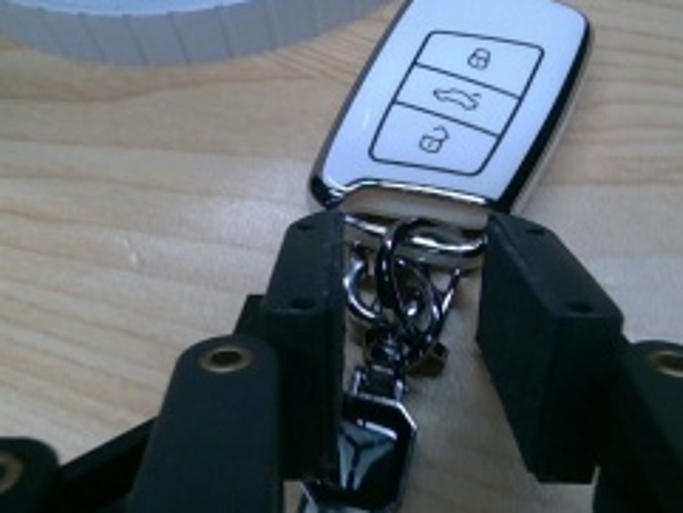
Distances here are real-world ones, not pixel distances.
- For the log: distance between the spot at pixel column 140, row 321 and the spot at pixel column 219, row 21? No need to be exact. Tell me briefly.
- About 7 cm apart.
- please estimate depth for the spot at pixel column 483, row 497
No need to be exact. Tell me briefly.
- About 10 cm from the camera.
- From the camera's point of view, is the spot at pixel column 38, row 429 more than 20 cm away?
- Nope
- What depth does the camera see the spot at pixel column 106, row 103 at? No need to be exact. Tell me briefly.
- I'd say 14 cm.
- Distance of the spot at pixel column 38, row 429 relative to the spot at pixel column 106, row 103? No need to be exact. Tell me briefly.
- About 7 cm.
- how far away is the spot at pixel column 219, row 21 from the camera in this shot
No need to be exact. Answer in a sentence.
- The spot at pixel column 219, row 21 sits about 13 cm away.
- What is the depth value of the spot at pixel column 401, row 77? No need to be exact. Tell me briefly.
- It's 12 cm away.
